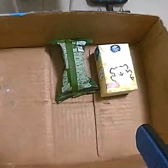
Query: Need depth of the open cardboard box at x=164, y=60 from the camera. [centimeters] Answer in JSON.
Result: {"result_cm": 32.0}
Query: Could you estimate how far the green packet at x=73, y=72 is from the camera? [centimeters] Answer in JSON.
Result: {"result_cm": 31.7}
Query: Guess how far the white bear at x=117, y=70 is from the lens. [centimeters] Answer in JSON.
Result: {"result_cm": 32.2}
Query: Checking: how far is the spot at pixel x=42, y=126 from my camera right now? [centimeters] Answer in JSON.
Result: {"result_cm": 32.7}
